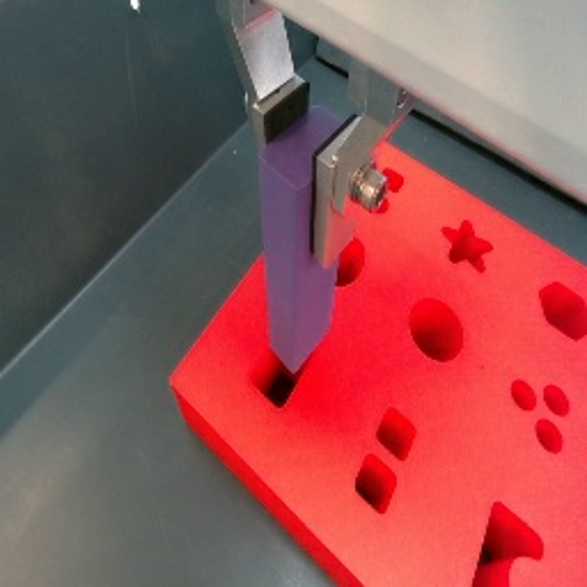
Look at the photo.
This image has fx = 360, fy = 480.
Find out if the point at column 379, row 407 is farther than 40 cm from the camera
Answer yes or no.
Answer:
no
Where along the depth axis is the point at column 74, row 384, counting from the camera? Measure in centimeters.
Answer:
25.1 cm
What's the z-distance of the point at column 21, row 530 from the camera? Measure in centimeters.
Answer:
21.1 cm
